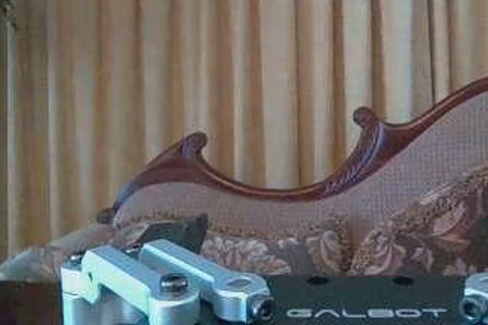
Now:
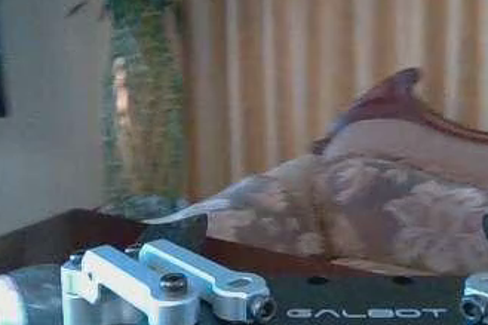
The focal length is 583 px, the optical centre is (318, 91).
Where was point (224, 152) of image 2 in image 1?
out of view
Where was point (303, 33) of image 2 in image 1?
[89, 104]
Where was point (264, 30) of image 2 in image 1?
[47, 101]
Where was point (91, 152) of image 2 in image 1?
out of view
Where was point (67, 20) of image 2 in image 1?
out of view
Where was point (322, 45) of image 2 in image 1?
[110, 116]
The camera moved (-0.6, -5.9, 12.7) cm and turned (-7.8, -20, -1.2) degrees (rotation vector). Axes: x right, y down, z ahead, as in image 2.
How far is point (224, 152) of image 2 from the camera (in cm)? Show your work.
In image 1: out of view, so can't triangulate
Depth ≈ 282.8 cm
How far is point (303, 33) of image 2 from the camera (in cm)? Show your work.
In image 1: (89, 104)
Lens distortion: small
Corrected for the turn = (89, 104) rotated by (7.8, 20, 1.2) degrees = (303, 23)
Disparity in y = 23 - 33 = -10 px
Pixels from centre = 23 - 91 = -68 px
Depth = (focal length * move down - pixels from centre * move ahead) / disparity = (583 * (-5.9) - (-68) * 12.7) / (-10) = (-3439.7 - (-863.6)) / (-10) = -2576.1 / (-10) = 257.6 cm
